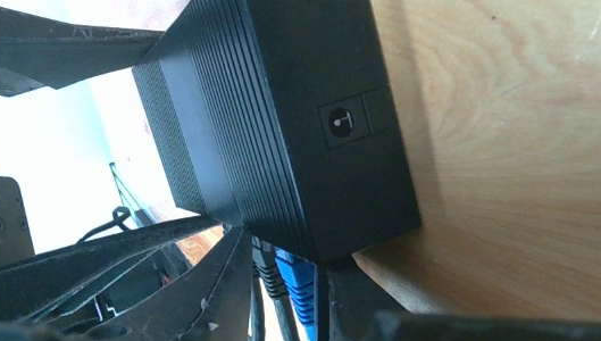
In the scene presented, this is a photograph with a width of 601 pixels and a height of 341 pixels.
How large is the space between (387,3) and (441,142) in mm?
30

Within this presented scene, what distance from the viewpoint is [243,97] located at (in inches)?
4.49

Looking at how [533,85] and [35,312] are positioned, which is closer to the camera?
[533,85]

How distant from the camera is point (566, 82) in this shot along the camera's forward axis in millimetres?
71

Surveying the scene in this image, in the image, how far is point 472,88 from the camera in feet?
0.286

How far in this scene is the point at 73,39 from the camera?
0.168 meters

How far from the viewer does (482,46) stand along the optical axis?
0.270 feet

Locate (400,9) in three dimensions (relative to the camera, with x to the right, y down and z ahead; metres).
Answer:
(0.020, -0.032, 0.097)

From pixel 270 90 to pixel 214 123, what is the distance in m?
0.043

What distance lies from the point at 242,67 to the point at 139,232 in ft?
0.287

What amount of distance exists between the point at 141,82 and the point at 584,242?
0.585 ft

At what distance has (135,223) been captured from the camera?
1.992 feet

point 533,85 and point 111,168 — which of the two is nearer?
point 533,85

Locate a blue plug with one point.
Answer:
(301, 290)

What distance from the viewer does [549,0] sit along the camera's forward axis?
7.0cm

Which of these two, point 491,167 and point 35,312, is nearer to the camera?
point 491,167

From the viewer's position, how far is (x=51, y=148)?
0.711 metres

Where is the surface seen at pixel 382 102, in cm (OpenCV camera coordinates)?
(1.8, -1.5, 10.6)
